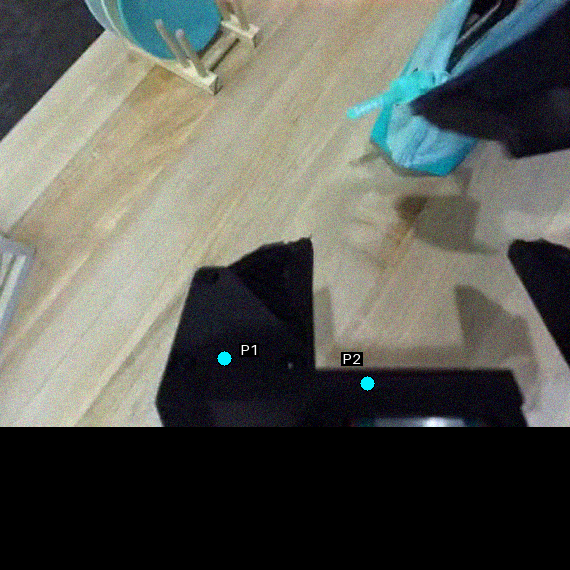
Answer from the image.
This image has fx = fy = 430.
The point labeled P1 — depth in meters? 0.089 meters or so.
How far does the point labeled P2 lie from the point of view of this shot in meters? Approximately 0.075 meters.
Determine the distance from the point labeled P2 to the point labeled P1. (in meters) Roughly 0.030 meters in a straight line.
